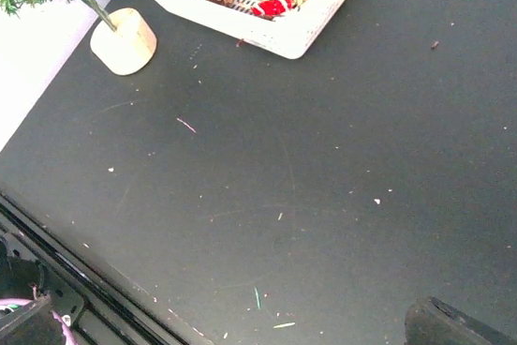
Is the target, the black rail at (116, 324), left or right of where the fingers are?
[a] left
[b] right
[a] left
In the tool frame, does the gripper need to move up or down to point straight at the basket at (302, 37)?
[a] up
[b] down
[a] up
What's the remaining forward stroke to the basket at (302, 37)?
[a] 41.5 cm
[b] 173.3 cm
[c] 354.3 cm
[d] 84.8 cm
[a] 41.5 cm
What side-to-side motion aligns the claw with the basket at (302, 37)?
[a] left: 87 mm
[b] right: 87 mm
[b] right: 87 mm
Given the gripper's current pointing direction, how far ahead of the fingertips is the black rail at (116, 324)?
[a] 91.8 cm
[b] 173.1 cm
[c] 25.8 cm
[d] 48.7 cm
[c] 25.8 cm
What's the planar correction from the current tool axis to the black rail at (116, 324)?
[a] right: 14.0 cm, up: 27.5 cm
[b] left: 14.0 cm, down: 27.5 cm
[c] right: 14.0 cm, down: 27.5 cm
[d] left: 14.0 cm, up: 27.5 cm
[b] left: 14.0 cm, down: 27.5 cm
